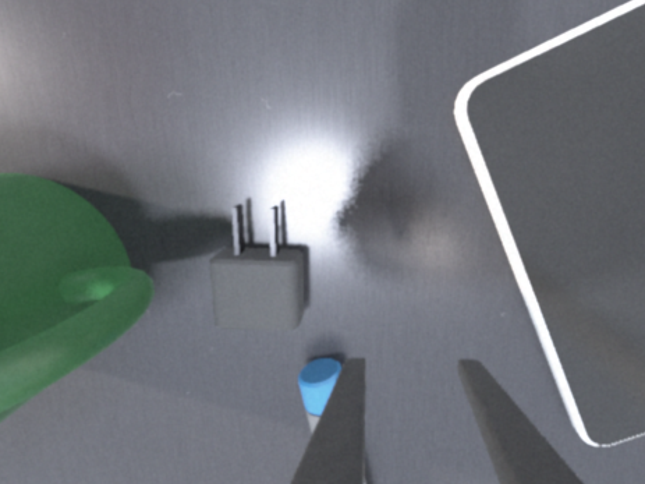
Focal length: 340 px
Prompt: Please estimate how far the point at x=492, y=53 lies from the phone at x=622, y=218.
Response: 0.072 m.

Prompt: Please estimate how far the point at x=55, y=438 lies from the charger at x=257, y=282.
Response: 0.134 m.

Prompt: Please estimate how far the point at x=41, y=447 lies from the point at x=640, y=325.
Response: 0.261 m.

